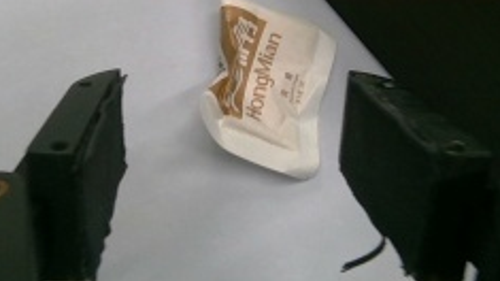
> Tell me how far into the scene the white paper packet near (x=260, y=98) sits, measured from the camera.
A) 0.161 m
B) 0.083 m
A) 0.161 m
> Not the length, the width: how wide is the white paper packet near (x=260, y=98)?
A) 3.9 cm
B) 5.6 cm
A) 3.9 cm
